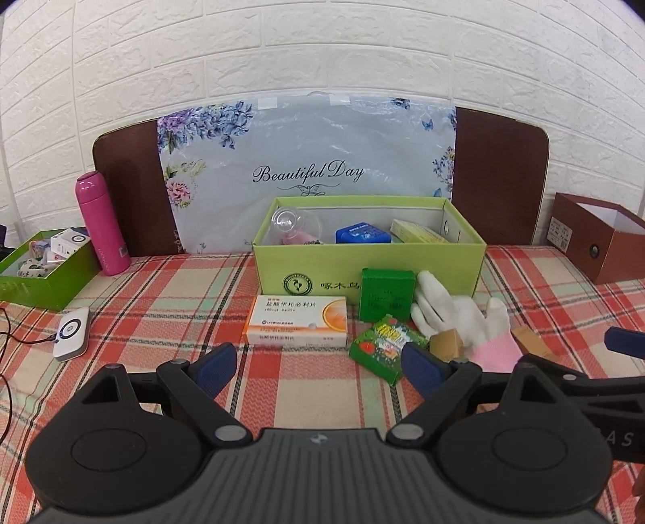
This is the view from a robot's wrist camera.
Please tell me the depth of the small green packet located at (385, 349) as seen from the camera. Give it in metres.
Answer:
0.287 m
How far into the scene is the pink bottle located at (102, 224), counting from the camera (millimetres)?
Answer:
424 mm
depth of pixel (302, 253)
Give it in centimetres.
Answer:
33.2 cm
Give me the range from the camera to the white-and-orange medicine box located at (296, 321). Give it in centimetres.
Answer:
32.7 cm
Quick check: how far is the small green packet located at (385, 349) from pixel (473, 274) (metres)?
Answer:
0.154 m
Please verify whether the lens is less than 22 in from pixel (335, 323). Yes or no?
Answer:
yes
